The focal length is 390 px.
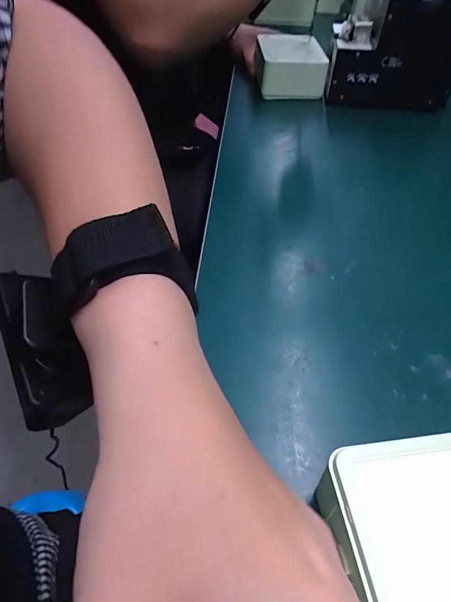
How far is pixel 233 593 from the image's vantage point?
4.03 inches

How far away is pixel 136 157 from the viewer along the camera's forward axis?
27.8 centimetres

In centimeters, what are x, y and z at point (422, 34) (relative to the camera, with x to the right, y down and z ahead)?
(28.6, -38.6, 56.6)

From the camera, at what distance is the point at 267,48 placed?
70.4cm

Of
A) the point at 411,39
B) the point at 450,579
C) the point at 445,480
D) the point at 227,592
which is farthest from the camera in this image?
the point at 411,39

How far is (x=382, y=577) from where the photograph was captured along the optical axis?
0.179 m

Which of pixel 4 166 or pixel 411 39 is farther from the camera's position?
pixel 411 39

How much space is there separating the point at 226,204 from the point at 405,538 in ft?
1.745

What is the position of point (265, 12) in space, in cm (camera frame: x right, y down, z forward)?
(8.8, -63.7, 86.4)

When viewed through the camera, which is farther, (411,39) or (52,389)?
(411,39)

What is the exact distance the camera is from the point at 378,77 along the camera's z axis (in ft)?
2.010

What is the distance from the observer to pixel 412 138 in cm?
66.6

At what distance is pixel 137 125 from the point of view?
0.247m

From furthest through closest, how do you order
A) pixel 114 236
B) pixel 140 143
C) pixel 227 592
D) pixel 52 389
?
pixel 140 143 > pixel 52 389 > pixel 114 236 > pixel 227 592

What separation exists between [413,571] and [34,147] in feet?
1.031

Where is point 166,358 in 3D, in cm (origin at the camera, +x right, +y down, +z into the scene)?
(-1.9, 1.8, 12.4)

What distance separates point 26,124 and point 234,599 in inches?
9.90

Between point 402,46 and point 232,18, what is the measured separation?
0.258 m

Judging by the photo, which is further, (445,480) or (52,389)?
(445,480)

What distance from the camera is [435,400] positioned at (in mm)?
291

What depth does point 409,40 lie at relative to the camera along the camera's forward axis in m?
0.573

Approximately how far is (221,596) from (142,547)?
25 millimetres

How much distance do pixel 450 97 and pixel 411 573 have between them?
682 mm
